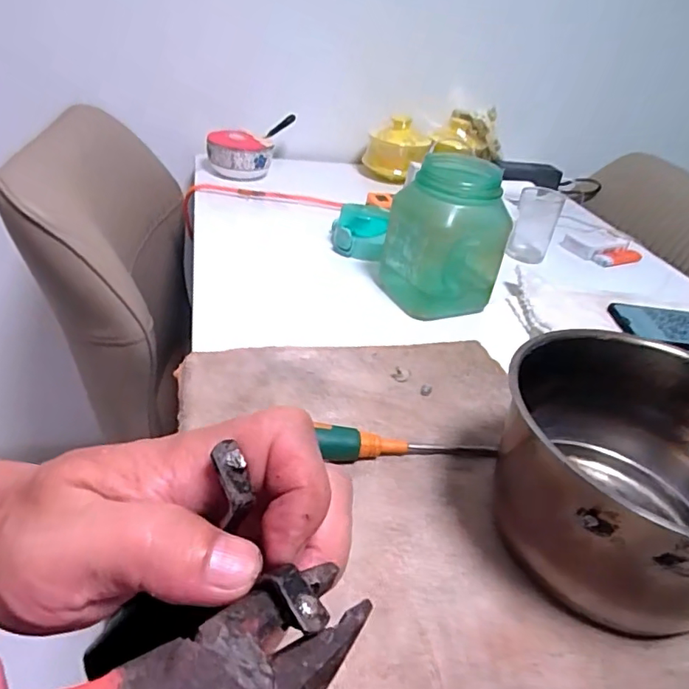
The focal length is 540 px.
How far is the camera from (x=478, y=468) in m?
0.401

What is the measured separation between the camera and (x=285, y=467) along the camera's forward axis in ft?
0.538

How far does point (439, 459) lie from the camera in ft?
1.335

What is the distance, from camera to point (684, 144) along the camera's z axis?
1.044m

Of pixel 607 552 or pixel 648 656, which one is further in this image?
pixel 648 656

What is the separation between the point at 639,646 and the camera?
30.6 cm

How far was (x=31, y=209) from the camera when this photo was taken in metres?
0.514

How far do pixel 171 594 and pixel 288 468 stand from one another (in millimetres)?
47

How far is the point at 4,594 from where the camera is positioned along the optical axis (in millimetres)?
151

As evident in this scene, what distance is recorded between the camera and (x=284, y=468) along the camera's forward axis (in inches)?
6.45

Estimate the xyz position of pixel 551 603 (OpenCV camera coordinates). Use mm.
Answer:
(122, 153, 319)

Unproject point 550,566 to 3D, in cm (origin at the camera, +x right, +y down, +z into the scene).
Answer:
(11.6, 12.5, 30.5)

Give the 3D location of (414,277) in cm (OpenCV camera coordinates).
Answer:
(7.2, -6.9, 56.0)

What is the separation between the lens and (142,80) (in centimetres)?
70.0

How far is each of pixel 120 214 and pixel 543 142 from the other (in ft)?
2.651

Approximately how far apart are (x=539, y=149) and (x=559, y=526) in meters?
0.993

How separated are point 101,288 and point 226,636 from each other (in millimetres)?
481

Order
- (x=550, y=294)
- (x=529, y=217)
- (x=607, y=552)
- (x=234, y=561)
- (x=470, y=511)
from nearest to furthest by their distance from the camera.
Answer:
(x=234, y=561)
(x=607, y=552)
(x=470, y=511)
(x=550, y=294)
(x=529, y=217)

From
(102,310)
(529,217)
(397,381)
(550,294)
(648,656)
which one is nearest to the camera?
(648,656)

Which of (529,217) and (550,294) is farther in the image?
(529,217)

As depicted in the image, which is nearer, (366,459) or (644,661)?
(644,661)

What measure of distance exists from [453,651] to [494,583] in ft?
0.180
